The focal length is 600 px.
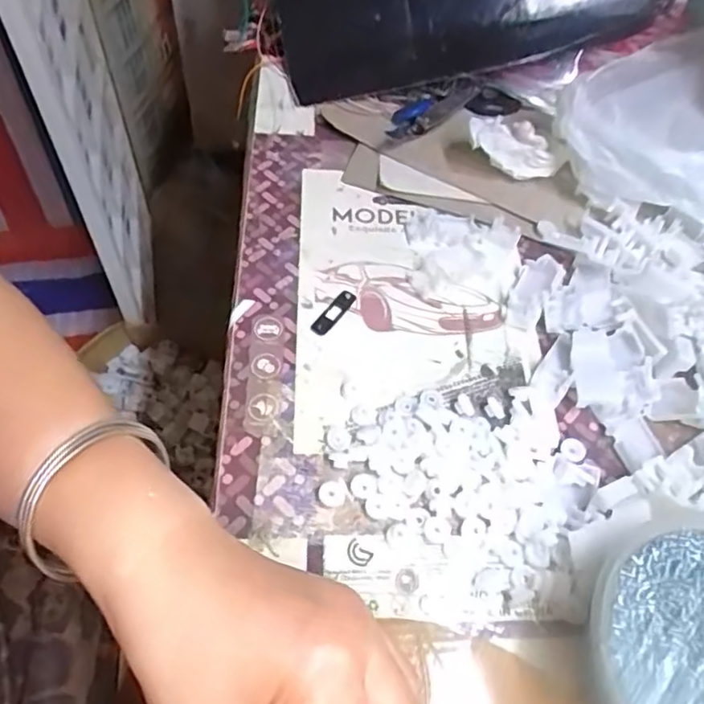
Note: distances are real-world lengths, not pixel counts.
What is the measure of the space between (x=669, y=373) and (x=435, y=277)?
0.472 ft

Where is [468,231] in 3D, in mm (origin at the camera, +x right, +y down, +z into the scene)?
(78, -80, 399)

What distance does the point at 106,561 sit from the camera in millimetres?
212

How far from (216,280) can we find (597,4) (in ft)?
3.479

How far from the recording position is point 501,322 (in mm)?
368

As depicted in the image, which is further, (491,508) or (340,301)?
(340,301)

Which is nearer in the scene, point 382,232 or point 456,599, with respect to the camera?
point 456,599

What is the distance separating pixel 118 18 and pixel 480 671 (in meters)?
1.166

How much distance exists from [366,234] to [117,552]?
259mm

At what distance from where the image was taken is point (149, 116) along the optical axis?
1241 millimetres

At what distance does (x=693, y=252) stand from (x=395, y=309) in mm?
207

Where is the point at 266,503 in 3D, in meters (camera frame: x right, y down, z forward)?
(-0.042, 0.075, 0.297)

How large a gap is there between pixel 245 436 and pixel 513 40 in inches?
14.14

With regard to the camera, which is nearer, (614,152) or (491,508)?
(491,508)

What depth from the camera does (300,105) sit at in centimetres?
45.8

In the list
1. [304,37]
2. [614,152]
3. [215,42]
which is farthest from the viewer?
[215,42]

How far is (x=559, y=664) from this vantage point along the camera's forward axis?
0.877 ft

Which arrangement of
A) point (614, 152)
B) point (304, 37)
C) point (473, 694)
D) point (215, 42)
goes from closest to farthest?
point (473, 694), point (614, 152), point (304, 37), point (215, 42)

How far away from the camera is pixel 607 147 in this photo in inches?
15.27

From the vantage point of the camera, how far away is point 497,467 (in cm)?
30.7

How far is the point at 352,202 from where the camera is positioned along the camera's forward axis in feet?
1.350

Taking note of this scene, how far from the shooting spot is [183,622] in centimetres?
20.1

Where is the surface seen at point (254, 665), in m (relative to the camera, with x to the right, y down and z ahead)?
(-0.031, 0.101, 0.194)
